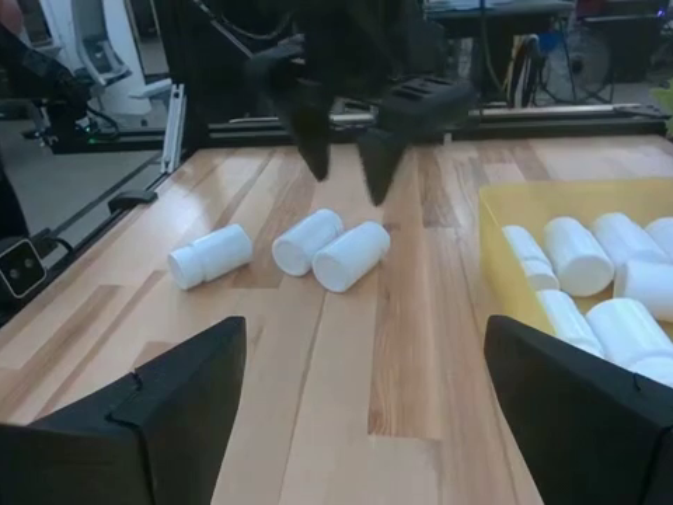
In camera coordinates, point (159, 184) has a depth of 63.8 cm.
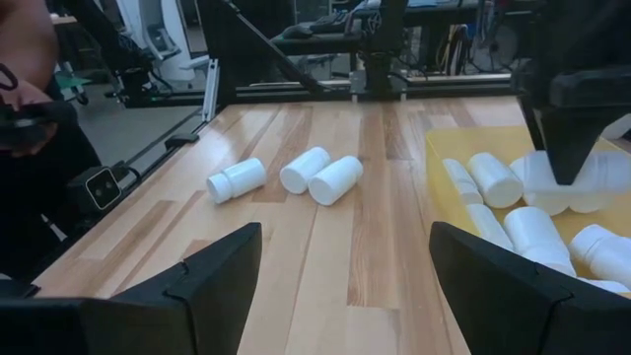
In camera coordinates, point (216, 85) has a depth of 73.1 cm.
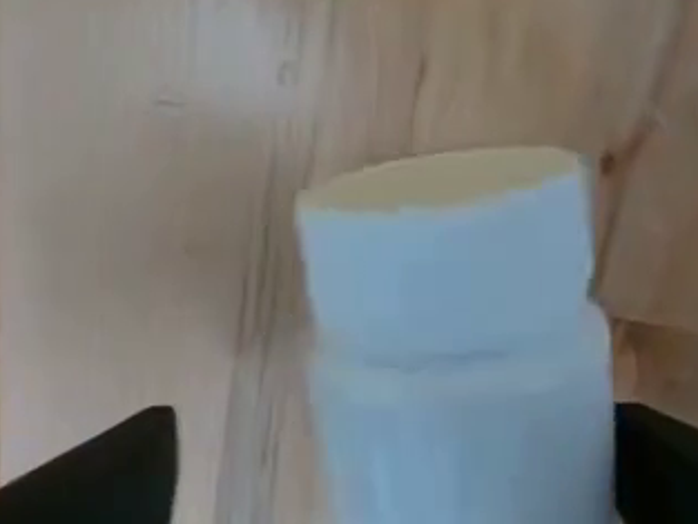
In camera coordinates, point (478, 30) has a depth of 10.5 cm.
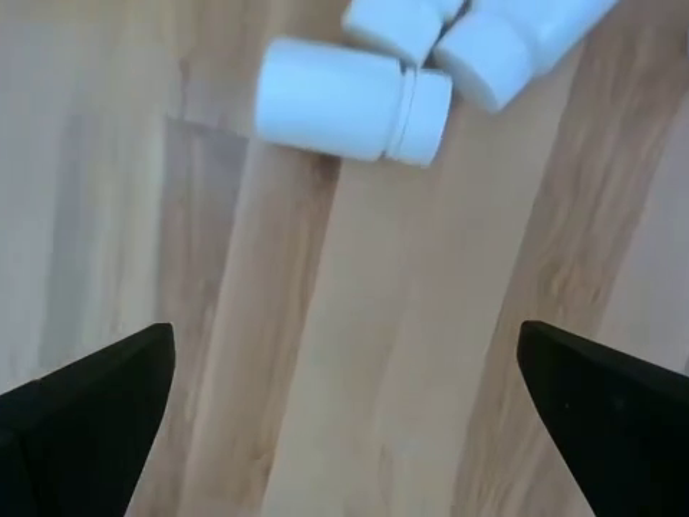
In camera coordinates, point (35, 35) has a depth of 19.7 cm.
